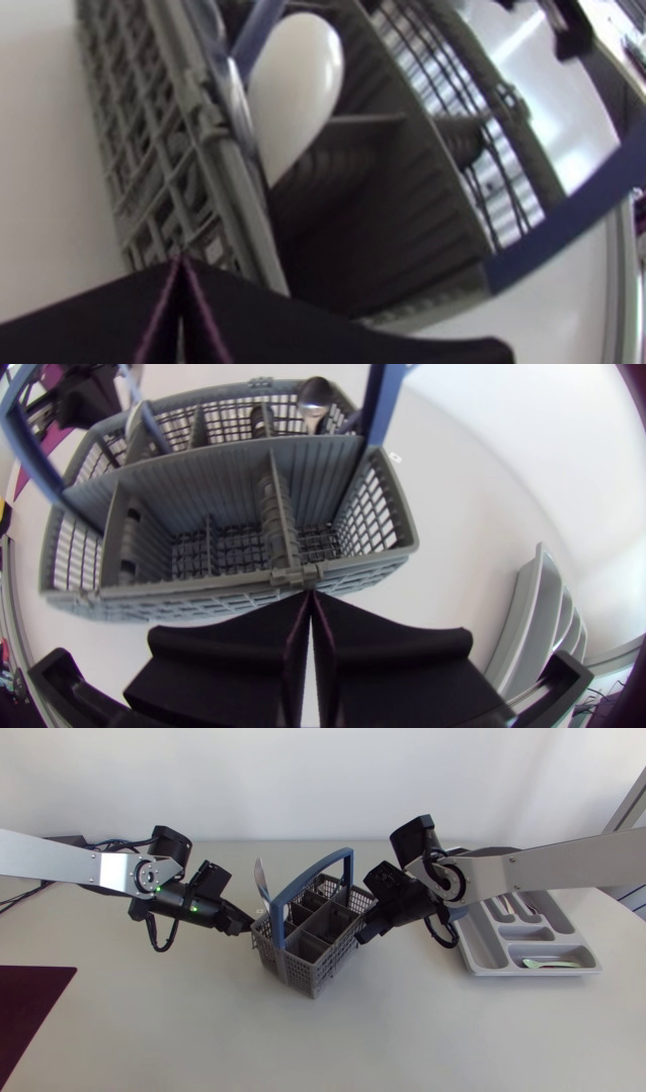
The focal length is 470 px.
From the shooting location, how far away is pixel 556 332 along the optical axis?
34.3cm

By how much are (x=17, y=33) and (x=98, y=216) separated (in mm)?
123

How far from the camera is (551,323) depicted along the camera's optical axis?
34.4 cm

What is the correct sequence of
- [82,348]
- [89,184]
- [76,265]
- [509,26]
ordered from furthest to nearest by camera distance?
[509,26] → [89,184] → [76,265] → [82,348]

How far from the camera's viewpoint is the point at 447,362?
0.045 meters

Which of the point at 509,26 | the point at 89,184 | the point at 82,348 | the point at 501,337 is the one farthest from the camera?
the point at 509,26

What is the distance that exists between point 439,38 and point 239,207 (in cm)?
15.4

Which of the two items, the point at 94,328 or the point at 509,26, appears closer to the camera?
the point at 94,328

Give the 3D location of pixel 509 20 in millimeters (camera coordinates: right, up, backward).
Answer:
(302, 232, -658)

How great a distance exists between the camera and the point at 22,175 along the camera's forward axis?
0.181 m

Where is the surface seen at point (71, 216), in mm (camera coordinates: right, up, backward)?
(-109, -17, -186)

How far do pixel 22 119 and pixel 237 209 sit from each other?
148 mm

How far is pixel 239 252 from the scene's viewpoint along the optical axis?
116 millimetres

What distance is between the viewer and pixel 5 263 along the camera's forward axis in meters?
0.160

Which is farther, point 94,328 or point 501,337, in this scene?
point 501,337

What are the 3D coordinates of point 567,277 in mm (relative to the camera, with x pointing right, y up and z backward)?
(233, -88, -390)

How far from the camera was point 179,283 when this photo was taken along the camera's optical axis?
0.297 feet

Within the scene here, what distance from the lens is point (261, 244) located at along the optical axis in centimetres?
11.6

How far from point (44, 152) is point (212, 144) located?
122mm

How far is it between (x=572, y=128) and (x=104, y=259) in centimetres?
59.4

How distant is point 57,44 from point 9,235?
12.0cm

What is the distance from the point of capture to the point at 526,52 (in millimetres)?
616

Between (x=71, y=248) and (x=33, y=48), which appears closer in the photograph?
(x=71, y=248)
